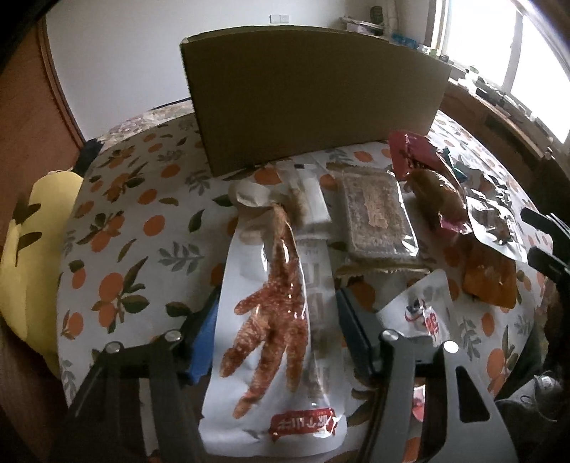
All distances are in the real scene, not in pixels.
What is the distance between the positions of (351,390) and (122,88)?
209.4 cm

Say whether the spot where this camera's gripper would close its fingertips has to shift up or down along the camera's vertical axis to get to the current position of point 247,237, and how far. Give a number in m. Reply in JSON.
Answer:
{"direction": "up", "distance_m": 0.034}

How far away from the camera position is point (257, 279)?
0.388ft

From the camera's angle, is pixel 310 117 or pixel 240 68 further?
pixel 310 117

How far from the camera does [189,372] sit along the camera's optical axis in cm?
5.9

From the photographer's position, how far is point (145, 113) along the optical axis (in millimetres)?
857

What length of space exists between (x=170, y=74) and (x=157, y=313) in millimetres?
1954

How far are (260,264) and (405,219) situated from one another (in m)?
0.11

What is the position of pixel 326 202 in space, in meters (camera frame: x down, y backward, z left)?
(-0.027, -0.173, -0.035)

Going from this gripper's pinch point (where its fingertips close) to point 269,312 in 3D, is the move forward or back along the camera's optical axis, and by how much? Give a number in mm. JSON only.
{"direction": "back", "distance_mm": 25}

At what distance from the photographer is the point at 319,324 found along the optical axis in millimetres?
104

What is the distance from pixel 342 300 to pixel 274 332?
0.04m

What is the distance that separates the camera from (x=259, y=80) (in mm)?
127

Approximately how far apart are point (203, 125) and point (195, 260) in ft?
0.33

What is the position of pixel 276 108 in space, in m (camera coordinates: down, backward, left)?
(-0.102, -0.154, 0.005)

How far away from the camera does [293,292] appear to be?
0.11 metres

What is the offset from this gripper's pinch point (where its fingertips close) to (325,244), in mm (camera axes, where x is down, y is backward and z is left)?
(-29, -9, -27)

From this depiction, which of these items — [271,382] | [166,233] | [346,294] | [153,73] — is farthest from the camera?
[153,73]

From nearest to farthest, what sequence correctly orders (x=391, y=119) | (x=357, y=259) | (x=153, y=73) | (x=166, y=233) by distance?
(x=357, y=259)
(x=166, y=233)
(x=391, y=119)
(x=153, y=73)

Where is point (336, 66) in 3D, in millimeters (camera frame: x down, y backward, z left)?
(-136, -133, -43)

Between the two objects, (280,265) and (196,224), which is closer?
(280,265)

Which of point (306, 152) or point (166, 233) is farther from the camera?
point (306, 152)

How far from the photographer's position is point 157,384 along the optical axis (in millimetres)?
47

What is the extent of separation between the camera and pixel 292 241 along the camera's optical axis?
0.444ft

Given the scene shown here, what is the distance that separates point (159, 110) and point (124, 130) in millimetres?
231

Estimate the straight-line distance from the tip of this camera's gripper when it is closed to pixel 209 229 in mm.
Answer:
73

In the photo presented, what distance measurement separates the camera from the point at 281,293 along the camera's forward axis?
0.11 metres
